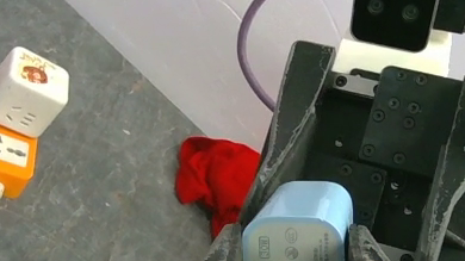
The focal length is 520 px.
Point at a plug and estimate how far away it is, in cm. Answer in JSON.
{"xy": [26, 86], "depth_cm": 46.9}
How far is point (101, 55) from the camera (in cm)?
76.5
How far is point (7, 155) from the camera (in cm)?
47.9
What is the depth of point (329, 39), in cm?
77.3
